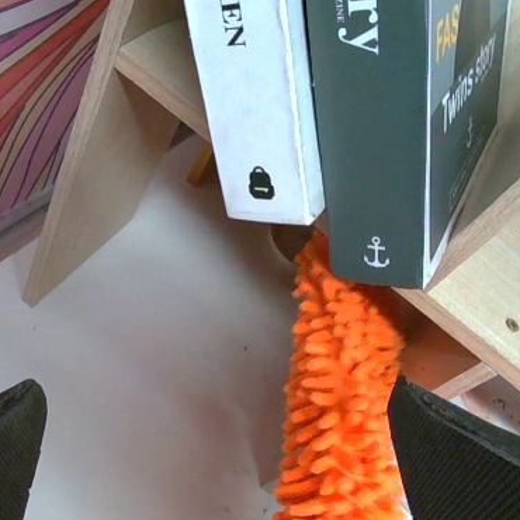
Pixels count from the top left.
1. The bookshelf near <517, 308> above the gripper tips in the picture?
yes
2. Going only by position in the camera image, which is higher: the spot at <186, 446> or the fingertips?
the fingertips
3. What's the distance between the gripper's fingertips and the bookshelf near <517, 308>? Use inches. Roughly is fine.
9
